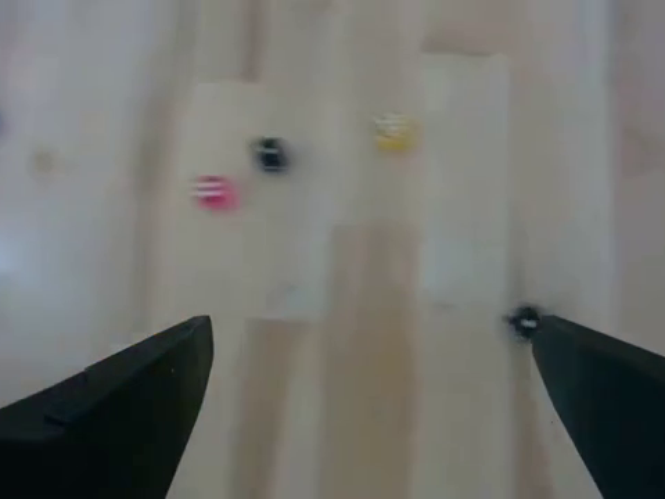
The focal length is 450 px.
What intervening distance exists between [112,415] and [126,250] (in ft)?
0.640

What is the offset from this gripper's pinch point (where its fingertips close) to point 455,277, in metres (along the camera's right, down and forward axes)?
(0.048, -0.006, 0.106)

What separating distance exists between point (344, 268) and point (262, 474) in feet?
0.354

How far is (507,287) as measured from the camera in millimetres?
211

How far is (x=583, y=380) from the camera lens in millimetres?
88

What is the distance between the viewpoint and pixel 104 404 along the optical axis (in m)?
0.065

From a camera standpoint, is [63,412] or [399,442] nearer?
[63,412]

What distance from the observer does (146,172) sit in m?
0.249

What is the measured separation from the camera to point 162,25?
26.1 cm

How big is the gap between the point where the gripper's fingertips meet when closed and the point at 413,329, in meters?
0.111

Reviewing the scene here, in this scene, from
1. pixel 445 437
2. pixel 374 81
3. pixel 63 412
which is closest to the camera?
pixel 63 412

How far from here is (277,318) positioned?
226 millimetres

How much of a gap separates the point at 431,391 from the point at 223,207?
14.0cm

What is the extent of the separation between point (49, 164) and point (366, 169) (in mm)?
184

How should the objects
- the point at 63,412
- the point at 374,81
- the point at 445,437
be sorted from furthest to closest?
1. the point at 374,81
2. the point at 445,437
3. the point at 63,412

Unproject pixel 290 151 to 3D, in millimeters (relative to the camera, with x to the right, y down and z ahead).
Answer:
(-22, -52, 238)

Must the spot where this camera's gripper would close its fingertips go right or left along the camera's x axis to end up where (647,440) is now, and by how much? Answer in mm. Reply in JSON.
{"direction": "right", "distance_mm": 41}

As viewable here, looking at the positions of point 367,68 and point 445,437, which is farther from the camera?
point 367,68

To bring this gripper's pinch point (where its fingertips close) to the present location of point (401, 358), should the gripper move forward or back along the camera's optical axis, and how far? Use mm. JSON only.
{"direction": "forward", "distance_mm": 105}

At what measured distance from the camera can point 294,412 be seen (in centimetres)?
21.8

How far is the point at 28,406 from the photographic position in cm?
6.3

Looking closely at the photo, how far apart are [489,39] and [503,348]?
15.6 centimetres

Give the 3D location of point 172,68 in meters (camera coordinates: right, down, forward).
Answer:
(-0.091, -0.103, 0.256)

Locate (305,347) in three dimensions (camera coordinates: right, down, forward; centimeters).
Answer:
(-1.3, 4.8, 22.2)

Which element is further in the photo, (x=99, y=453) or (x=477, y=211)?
(x=477, y=211)

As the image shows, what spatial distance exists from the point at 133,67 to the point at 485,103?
19.8cm

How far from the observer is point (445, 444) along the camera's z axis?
0.206m
